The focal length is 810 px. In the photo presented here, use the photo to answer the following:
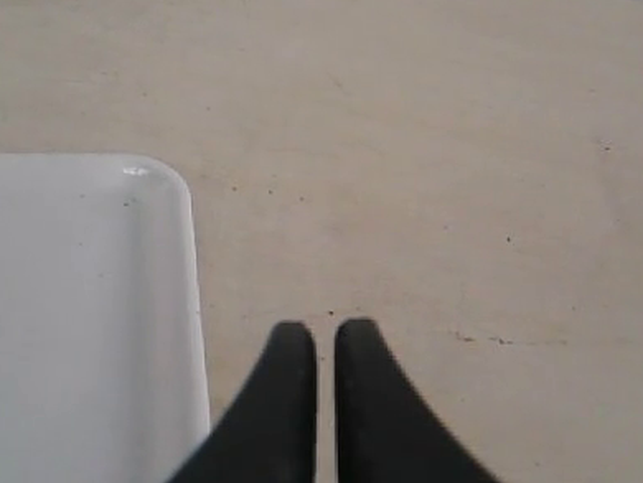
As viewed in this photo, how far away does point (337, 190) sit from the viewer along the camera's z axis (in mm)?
409

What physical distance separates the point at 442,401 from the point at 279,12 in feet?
1.02

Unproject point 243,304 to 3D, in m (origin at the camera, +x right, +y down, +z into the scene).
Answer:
(-0.033, 0.026, 0.345)

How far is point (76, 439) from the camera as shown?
0.953 feet

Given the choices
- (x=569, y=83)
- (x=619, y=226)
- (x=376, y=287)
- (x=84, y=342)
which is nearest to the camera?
(x=84, y=342)

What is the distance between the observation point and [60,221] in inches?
14.29

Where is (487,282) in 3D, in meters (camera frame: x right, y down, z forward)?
(0.076, 0.019, 0.378)

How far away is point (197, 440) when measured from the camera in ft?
0.94

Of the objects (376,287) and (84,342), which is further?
(376,287)

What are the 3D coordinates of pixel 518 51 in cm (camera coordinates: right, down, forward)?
(13.5, -13.0, 54.8)

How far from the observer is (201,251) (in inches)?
14.29

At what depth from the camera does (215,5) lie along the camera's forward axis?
529mm

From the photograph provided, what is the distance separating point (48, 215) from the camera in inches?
14.37

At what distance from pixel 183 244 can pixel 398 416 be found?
273mm

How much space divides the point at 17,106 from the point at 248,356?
194mm

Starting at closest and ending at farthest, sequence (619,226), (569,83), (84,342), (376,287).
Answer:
(84,342)
(376,287)
(619,226)
(569,83)

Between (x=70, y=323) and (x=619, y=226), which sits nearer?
(x=70, y=323)

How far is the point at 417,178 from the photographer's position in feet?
1.40

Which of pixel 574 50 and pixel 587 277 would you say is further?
pixel 574 50

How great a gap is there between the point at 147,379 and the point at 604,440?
177mm

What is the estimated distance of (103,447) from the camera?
0.29m

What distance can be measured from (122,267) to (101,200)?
0.146 feet

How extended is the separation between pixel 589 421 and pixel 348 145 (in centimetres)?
18.6
